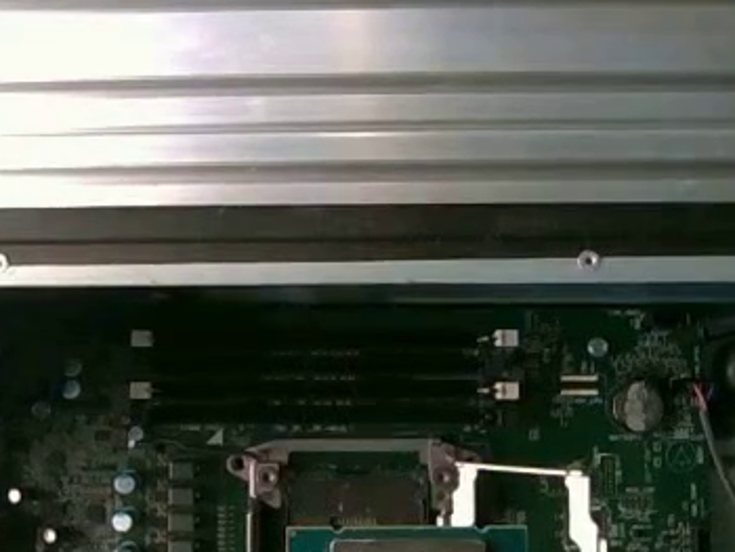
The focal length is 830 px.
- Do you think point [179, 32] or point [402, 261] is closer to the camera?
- point [402, 261]
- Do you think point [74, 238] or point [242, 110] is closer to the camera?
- point [74, 238]
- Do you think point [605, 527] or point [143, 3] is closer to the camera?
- point [605, 527]
